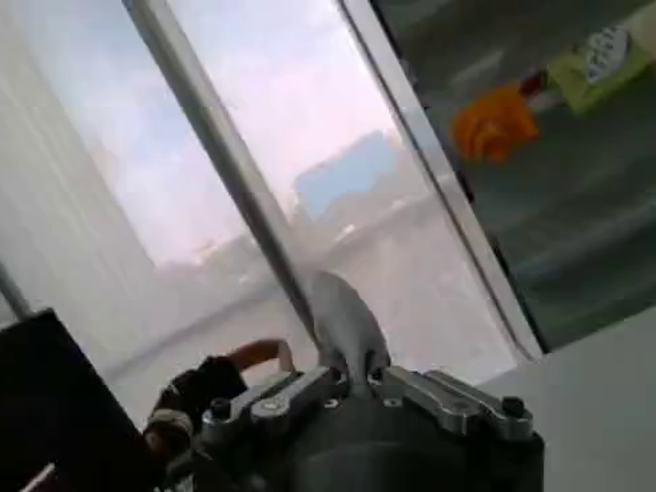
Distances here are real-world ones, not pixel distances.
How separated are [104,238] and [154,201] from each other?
30.2 cm

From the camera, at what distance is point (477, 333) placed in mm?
1768

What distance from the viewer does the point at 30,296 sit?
2055 mm

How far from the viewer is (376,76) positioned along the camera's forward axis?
162.1 centimetres

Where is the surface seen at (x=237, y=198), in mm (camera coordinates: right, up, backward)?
(-375, 195, -1817)

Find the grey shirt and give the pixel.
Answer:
[348,320]

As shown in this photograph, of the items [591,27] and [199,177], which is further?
[199,177]

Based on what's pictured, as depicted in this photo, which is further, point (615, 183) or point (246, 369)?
point (246, 369)

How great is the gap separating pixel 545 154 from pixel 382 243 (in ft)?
2.159

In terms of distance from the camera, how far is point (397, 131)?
165.8 cm

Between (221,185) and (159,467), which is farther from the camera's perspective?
(221,185)

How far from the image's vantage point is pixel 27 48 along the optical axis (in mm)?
1842

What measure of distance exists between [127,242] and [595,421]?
6.219 ft

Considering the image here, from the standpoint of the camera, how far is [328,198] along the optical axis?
69.45 inches

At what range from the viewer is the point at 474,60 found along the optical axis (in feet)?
4.663

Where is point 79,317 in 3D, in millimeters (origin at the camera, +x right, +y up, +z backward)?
(-1164, -335, -2041)

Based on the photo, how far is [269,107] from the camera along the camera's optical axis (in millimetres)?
1732

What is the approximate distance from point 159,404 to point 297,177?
1004 millimetres
